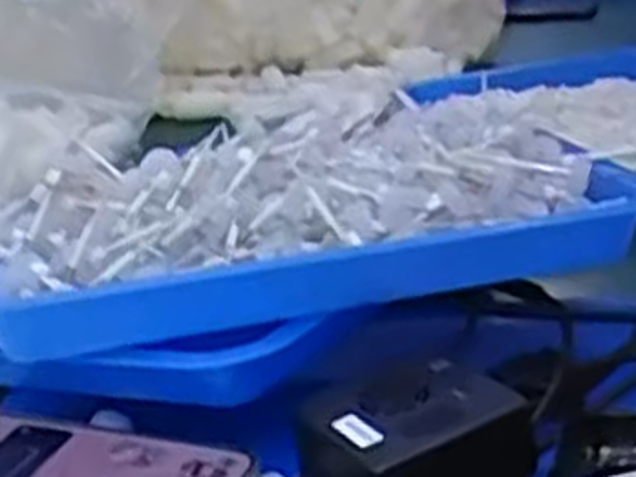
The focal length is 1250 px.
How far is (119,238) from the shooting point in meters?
0.631

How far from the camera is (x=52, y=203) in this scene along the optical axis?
653 millimetres

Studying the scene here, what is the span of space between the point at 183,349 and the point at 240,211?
110mm

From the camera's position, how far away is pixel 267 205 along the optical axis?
631 millimetres

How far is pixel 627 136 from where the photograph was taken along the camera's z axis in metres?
1.007

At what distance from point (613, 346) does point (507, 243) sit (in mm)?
74

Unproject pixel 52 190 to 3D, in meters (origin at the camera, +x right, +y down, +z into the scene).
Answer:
(-0.134, -0.024, 0.651)

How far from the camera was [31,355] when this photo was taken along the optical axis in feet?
1.799

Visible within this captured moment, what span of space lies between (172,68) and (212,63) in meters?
0.051

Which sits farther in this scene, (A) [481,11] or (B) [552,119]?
(A) [481,11]

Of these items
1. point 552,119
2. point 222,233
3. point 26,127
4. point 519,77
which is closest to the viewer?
point 222,233

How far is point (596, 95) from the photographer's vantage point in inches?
42.32

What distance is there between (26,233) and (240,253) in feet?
0.384

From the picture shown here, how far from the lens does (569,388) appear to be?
0.577m

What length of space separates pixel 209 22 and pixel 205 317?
2.362 ft

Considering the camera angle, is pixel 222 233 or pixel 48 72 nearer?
pixel 222 233

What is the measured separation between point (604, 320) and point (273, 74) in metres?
0.683

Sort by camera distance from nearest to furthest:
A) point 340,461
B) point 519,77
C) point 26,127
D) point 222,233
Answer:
point 340,461, point 222,233, point 26,127, point 519,77

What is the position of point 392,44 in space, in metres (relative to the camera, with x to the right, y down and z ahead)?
(0.072, -0.186, 1.219)

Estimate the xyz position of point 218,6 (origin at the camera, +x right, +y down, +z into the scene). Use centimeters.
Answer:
(-9.3, -21.8, 121.1)

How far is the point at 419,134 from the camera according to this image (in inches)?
27.65

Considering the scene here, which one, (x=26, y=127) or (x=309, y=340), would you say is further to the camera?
(x=26, y=127)

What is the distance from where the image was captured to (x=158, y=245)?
2.015 feet
